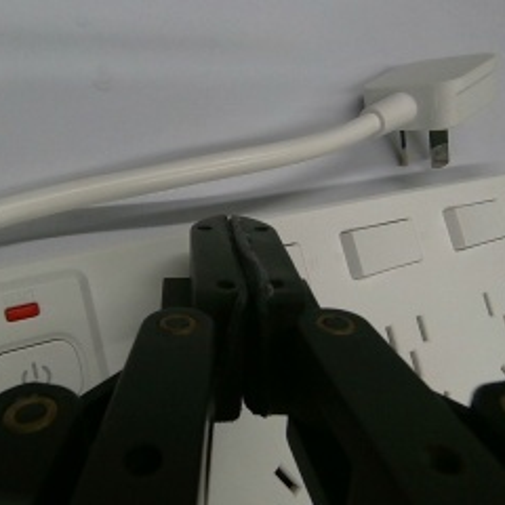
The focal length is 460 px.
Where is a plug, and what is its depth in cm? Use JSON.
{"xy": [449, 83], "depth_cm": 14.5}
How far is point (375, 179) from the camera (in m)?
0.174
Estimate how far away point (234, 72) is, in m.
0.159
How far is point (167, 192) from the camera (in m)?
0.143
